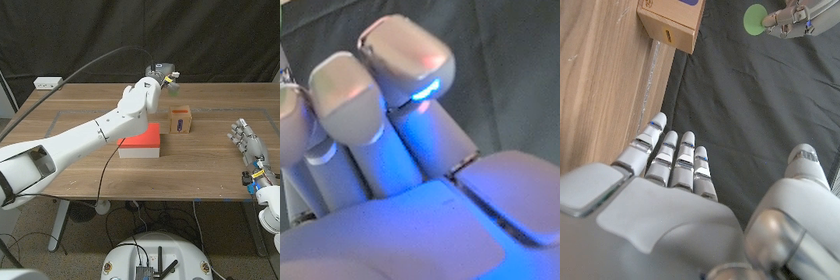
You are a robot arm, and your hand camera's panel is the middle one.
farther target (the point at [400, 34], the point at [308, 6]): The point at [308, 6].
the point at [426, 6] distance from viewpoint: 511 millimetres.
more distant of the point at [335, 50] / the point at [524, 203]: The point at [335, 50].
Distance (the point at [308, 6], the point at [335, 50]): 92 millimetres.
